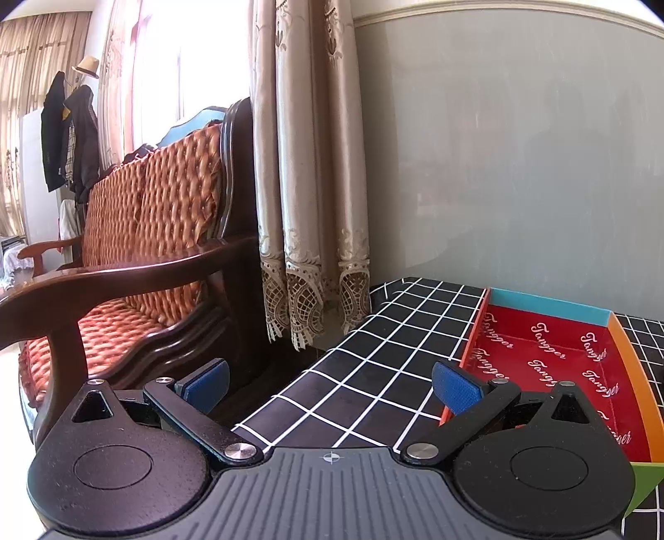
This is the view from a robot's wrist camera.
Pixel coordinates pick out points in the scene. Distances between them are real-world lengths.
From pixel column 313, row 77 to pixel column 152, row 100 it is 1.168 metres.
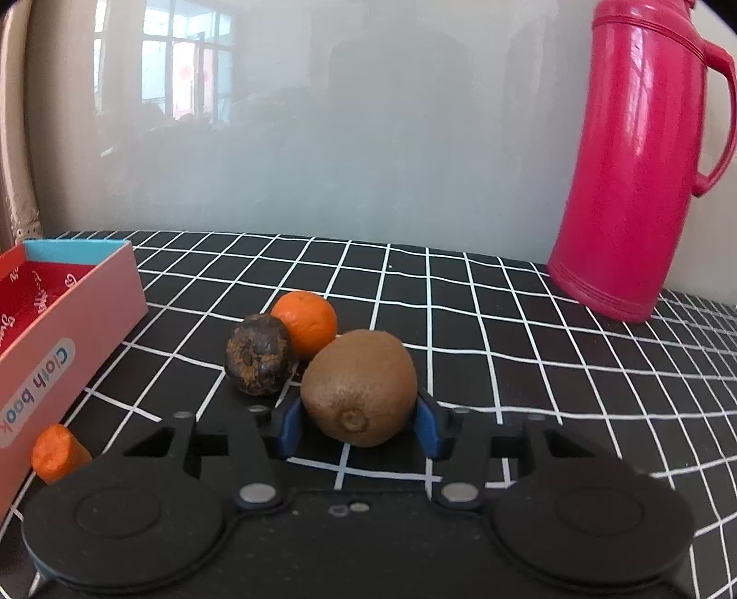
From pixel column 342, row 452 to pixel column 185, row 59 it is 0.427 metres.
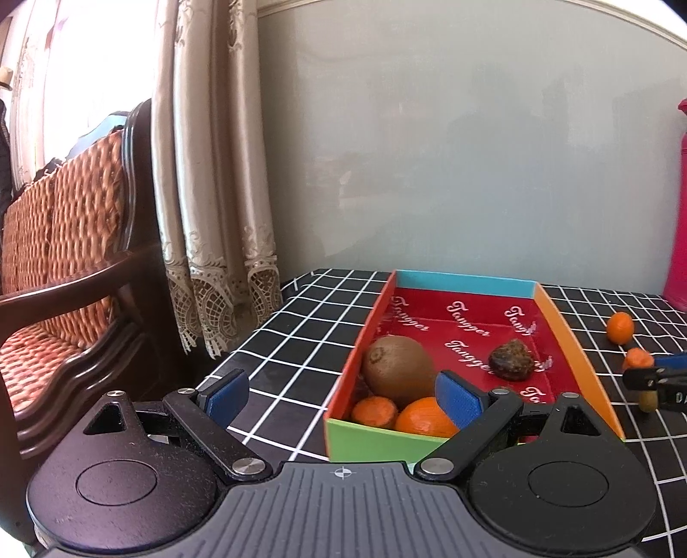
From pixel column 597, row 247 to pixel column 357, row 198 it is 0.436 metres.
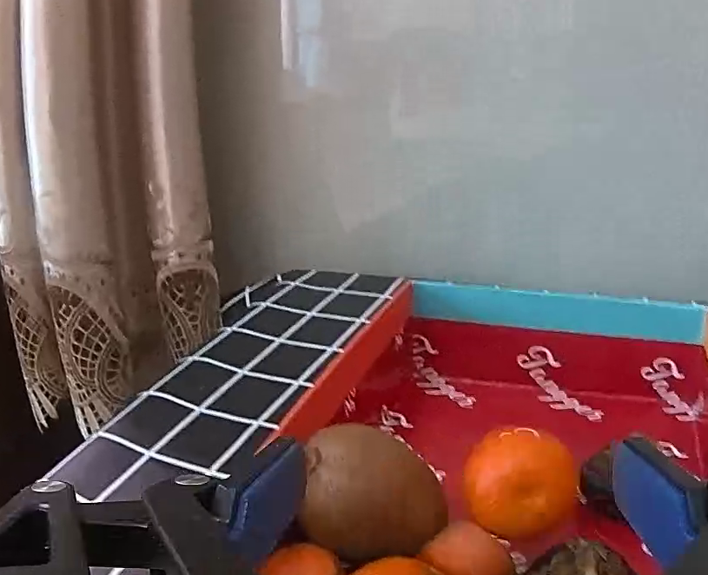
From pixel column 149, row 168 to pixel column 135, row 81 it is 0.078 metres.
